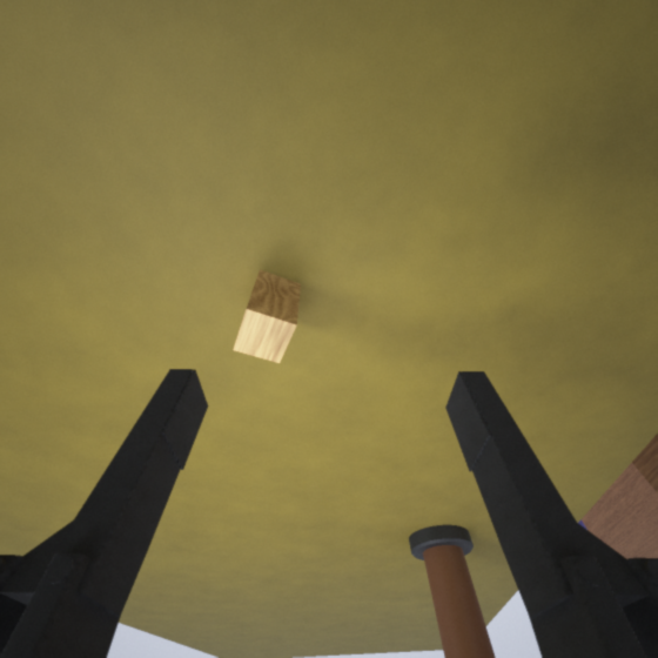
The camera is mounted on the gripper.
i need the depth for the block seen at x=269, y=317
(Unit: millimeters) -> It's about 158 millimeters away.
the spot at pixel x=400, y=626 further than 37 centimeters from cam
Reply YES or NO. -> YES
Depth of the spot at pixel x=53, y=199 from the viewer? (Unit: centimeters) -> Depth: 16.1 centimeters.
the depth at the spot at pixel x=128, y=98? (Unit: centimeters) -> About 13.6 centimeters from the camera.
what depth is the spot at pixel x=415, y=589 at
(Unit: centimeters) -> Somewhere near 65.2 centimeters.
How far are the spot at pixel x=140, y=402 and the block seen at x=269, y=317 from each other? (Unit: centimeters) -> They're about 18.0 centimeters apart.
